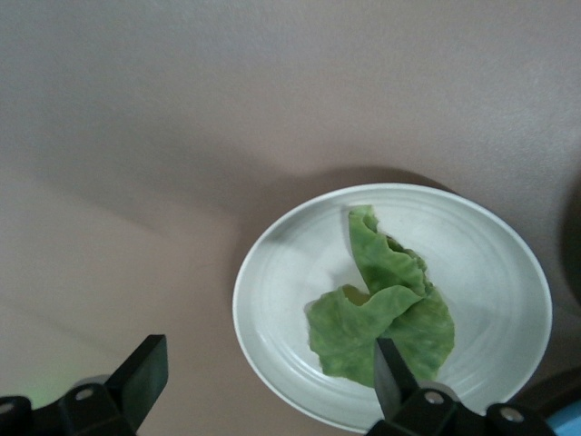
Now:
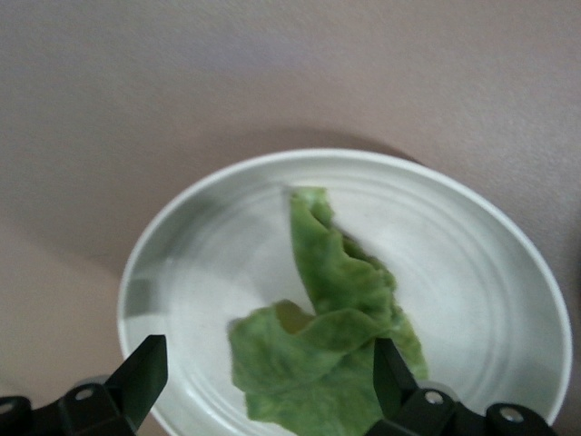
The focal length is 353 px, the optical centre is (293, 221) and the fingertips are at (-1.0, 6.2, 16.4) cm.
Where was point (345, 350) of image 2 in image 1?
[395, 314]
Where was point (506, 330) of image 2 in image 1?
[507, 292]
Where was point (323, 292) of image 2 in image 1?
[374, 276]
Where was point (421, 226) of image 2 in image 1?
[440, 224]
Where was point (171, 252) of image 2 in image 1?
[264, 260]
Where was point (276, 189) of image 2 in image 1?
[337, 208]
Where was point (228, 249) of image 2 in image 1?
[303, 252]
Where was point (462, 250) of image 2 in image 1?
[471, 239]
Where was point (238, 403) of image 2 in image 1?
[315, 364]
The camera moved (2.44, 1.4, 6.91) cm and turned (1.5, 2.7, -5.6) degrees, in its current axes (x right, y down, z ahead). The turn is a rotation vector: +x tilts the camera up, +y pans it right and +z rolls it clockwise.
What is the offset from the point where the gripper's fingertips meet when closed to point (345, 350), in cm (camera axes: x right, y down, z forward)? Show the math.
In image 1: (395, 314)
Lens distortion: small
Corrected for the turn = (395, 314) rotated by (-1.5, -2.7, 5.6) degrees = (368, 331)
Parallax in x = 368 − 345 = 23 px
Pixels from centre = 368 − 293 = 75 px
Depth = (focal length × move right − pixels from centre × move ahead) ÷ parallax = (353 × 2.44 − 75 × 6.91) ÷ 23 = (861.32 − 518.25) ÷ 23 = 343.07 ÷ 23 = 14.9 cm
Right of the camera = (x − centre x) × depth ÷ focal length = (345 − 293) × 14.9 ÷ 353 = 2.2 cm
Down from the camera = (y − centre y) × depth ÷ focal length = (350 − 221) × 14.9 ÷ 353 = 5.4 cm
From the fingertips = (right, down, depth) − fingertips = (2.2, 5.4, 14.9) − (-1.0, 6.2, 16.4) = (3.2, -0.8, -1.5) cm
Between the fingers? maybe
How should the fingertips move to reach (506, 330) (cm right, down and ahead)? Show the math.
In image 1: (507, 292)
Lens distortion: small
Corrected for the turn = (507, 292) rotated by (-1.5, -2.7, 5.6) degrees = (478, 319)
Parallax in x = 478 − 506 = -28 px
Pixels from centre = 478 − 293 = 185 px
Depth = (focal length × move right − pixels from centre × move ahead) ÷ parallax = (353 × 2.44 − 185 × 6.91) ÷ (-28) = (861.32 − 1278.35) ÷ (-28) = -417.03 ÷ (-28) = 14.9 cm
Right of the camera = (x − centre x) × depth ÷ focal length = (506 − 293) × 14.9 ÷ 353 = 9.0 cm
Down from the camera = (y − centre y) × depth ÷ focal length = (330 − 221) × 14.9 ÷ 353 = 4.6 cm
From the fingertips = (right, down, depth) − fingertips = (9.0, 4.6, 14.9) − (-1.0, 6.2, 16.4) = (10.0, -1.6, -1.5) cm
Between the fingers? no
